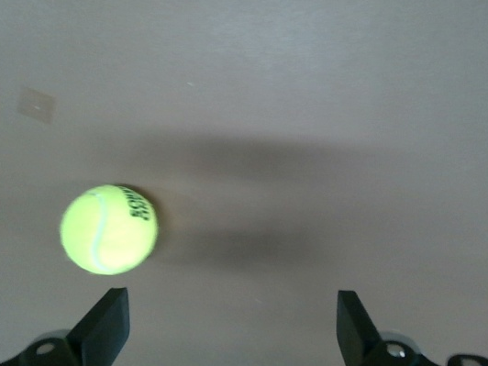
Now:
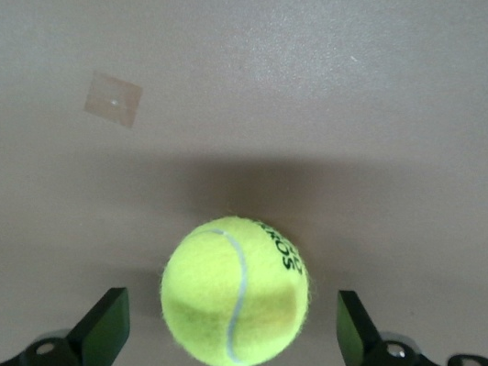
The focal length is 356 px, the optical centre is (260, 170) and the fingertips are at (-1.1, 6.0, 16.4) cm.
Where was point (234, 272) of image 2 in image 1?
[97, 218]
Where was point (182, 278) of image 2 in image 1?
[68, 221]
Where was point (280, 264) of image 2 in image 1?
[128, 214]
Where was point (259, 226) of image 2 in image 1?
[122, 190]
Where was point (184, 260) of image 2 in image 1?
[70, 211]
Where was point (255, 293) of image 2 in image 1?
[109, 230]
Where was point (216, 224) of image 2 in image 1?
[94, 189]
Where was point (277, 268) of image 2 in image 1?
[125, 216]
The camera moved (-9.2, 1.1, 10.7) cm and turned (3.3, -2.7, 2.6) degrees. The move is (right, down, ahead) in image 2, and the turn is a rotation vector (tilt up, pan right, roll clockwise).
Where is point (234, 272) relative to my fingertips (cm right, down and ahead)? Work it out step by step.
Same point in image 1: (97, 218)
Lens distortion: small
Without the rotation = (97, 218) rotated by (-3.3, 2.7, -2.6) degrees = (118, 245)
Parallax in x = 118 - 234 = -116 px
Pixels from centre = 118 - 260 = -142 px
Depth = (focal length * move right - pixels from centre * move ahead) / parallax = (356 * (-9.2) - (-142) * 10.7) / (-116) = (-3275.2 - (-1519.4)) / (-116) = -1755.8 / (-116) = 15.1 cm
Right of the camera = (x - centre x) * depth / focal length = (234 - 260) * 15.1 / 356 = -1.1 cm
Down from the camera = (y - centre y) * depth / focal length = (272 - 170) * 15.1 / 356 = 4.3 cm
Offset = (right, down, depth) - fingertips = (-1.1, 4.3, 15.1) - (-1.1, 6.0, 16.4) = (0.0, -1.7, -1.3) cm
Between the fingers? maybe
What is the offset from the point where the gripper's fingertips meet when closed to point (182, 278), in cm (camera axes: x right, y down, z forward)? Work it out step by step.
Same point in image 1: (68, 221)
Lens distortion: small
Without the rotation = (68, 221) rotated by (-3.3, 2.7, -2.6) degrees = (90, 249)
Parallax in x = 90 - 182 = -92 px
Pixels from centre = 90 - 260 = -170 px
Depth = (focal length * move right - pixels from centre * move ahead) / parallax = (356 * (-9.2) - (-170) * 10.7) / (-92) = (-3275.2 - (-1819)) / (-92) = -1456.2 / (-92) = 15.8 cm
Right of the camera = (x - centre x) * depth / focal length = (182 - 260) * 15.8 / 356 = -3.5 cm
Down from the camera = (y - centre y) * depth / focal length = (278 - 170) * 15.8 / 356 = 4.8 cm
Offset = (right, down, depth) - fingertips = (-3.5, 4.8, 15.8) - (-1.1, 6.0, 16.4) = (-2.4, -1.2, -0.6) cm
Between the fingers? maybe
